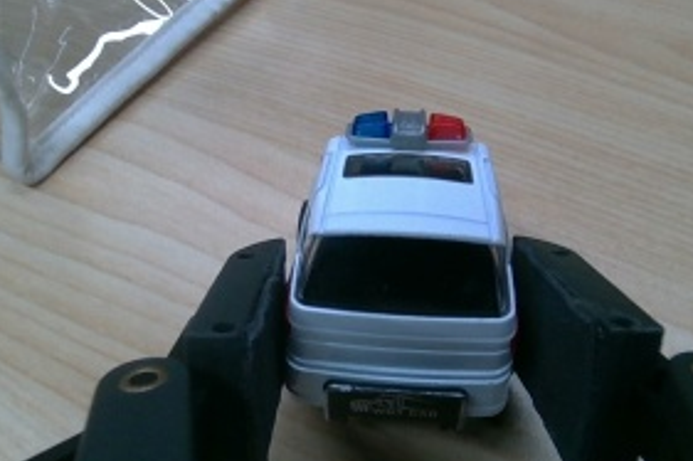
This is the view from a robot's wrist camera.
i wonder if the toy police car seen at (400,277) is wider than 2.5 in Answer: Nope
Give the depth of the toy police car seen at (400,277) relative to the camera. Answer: 3.2 in
